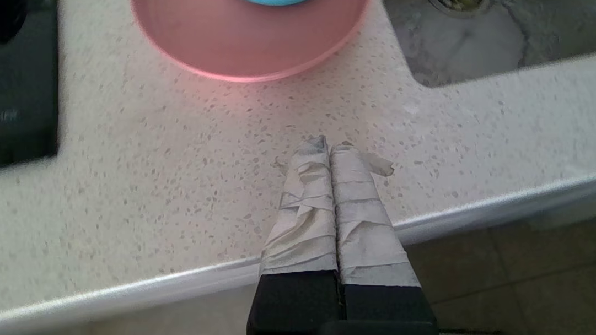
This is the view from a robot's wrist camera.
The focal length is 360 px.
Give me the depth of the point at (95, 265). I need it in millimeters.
It's roughly 242mm from the lens.
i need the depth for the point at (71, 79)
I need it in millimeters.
I'd say 287mm.
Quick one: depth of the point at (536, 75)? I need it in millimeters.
Somewhere near 295mm.
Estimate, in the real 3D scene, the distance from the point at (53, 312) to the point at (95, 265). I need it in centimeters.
4.6cm or so.
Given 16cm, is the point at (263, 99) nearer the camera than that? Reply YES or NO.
NO
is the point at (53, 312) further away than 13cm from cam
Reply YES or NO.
YES
